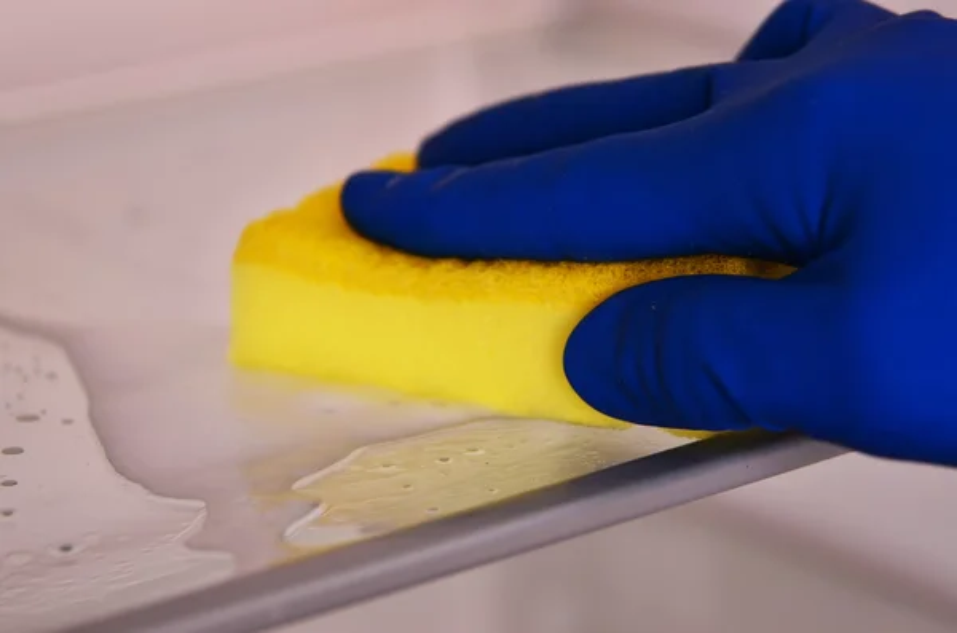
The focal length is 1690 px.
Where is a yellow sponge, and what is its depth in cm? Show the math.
Position in the image: (423, 314)
Edges: (236, 295), (772, 271)
Size in the image = √((772 − 236)² + (295 − 271)²) = 537 px
True size ≈ 9.5 cm
Depth = focal length × true size / size in the image = 1690 × 9.5 / 537 = 29.9 cm
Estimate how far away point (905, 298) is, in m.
0.245
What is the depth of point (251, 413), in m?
0.306
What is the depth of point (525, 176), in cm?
28.8
